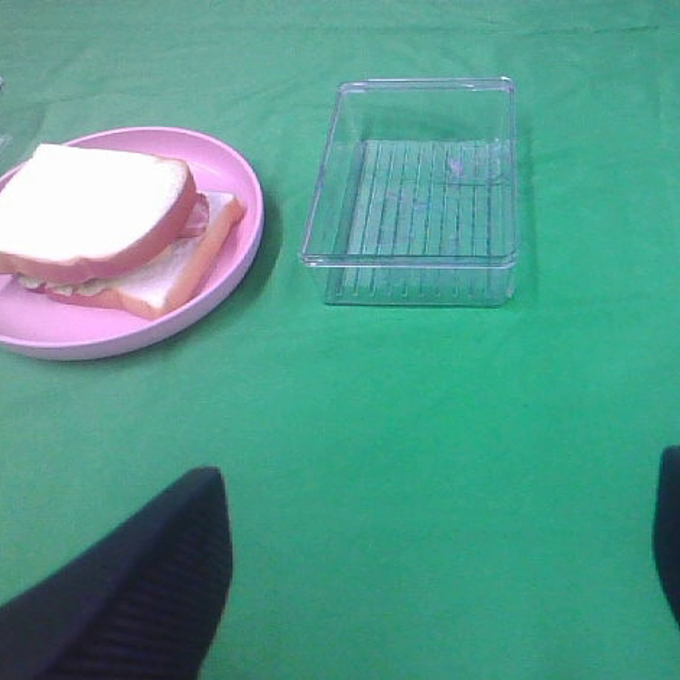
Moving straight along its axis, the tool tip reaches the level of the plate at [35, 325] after 13.3 inches.
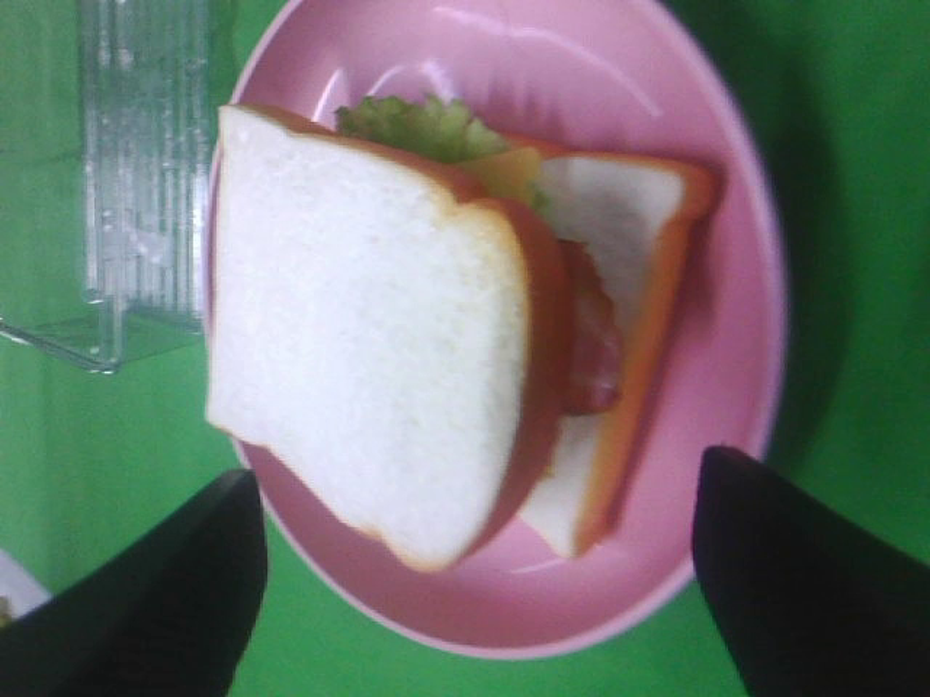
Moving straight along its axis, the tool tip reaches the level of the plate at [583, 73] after 4.5 inches.
